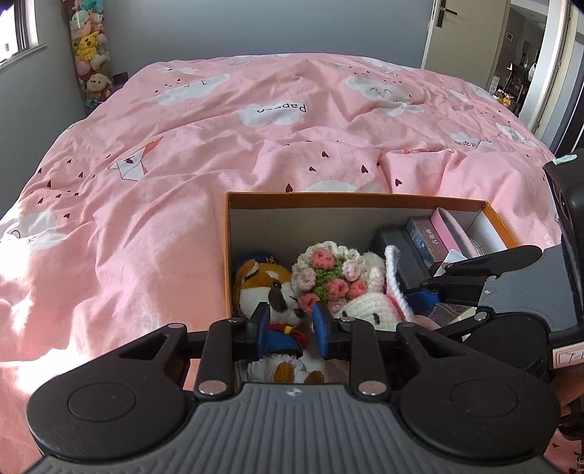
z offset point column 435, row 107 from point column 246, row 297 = 19.6 inches
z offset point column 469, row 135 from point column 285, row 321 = 14.9 inches
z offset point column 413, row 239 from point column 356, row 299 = 2.3 inches
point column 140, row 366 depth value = 2.4 inches
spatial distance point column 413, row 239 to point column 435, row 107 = 28.1 inches
